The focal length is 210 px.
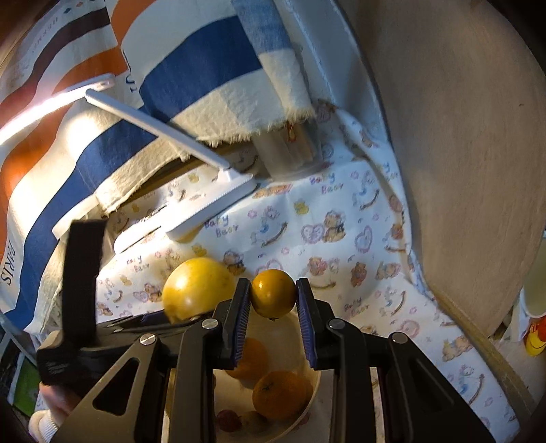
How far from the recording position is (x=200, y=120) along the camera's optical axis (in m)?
0.179

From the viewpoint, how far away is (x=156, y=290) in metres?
0.256

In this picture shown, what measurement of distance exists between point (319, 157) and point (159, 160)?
0.809 feet

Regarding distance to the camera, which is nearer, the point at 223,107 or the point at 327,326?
the point at 327,326

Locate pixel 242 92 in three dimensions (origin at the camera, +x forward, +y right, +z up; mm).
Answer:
(147, -26, 115)

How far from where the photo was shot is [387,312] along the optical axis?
23.0cm

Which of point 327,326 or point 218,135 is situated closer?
point 327,326

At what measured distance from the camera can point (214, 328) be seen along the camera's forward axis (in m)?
0.074

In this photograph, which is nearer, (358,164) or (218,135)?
(218,135)

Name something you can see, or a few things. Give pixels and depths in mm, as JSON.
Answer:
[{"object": "pale bowl", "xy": [307, 406], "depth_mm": 127}]

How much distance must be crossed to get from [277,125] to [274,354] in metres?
0.226

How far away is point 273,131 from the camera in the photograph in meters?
0.213

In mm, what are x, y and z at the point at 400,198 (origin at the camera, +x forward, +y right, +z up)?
(207, 146, 36)

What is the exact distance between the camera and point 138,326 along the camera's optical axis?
0.483 ft

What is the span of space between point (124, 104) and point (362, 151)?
0.973 feet

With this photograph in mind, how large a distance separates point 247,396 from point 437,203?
0.936 ft

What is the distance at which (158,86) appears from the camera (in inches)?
6.12

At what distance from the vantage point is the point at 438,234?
0.183 meters
